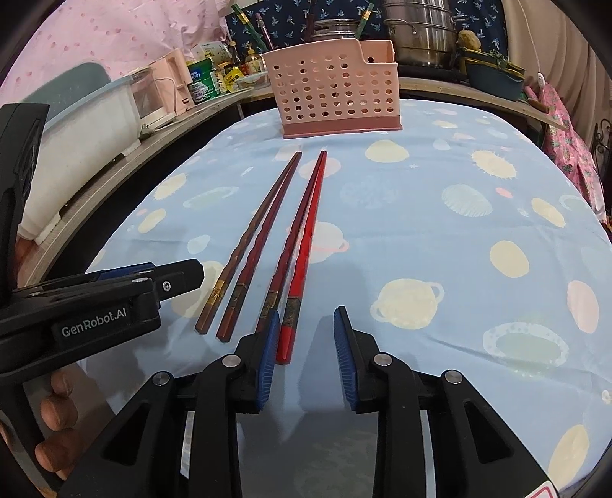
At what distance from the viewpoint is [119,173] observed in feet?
0.954

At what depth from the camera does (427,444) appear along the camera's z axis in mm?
72

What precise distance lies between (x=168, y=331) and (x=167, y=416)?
10.8 centimetres

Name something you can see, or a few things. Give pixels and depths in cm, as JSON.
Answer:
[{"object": "holder", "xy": [337, 95], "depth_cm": 27.5}]

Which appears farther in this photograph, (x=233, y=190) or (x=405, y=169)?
(x=233, y=190)

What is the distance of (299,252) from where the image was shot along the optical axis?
0.165m

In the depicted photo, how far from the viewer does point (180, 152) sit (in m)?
0.547

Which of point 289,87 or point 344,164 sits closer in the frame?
point 344,164

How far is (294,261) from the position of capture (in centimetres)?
16.3

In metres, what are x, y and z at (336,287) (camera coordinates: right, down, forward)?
(0.017, 0.018, 0.143)

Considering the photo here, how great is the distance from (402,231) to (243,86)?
90.0 cm

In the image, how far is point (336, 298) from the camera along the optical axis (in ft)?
0.452

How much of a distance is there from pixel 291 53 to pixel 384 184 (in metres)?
0.230

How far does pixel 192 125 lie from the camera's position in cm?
42.8

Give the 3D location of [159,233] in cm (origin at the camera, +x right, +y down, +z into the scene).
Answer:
(-16.7, -2.7, 23.0)

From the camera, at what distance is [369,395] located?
0.065 m

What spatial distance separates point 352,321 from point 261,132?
1.286 ft

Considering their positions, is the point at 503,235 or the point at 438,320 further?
the point at 503,235
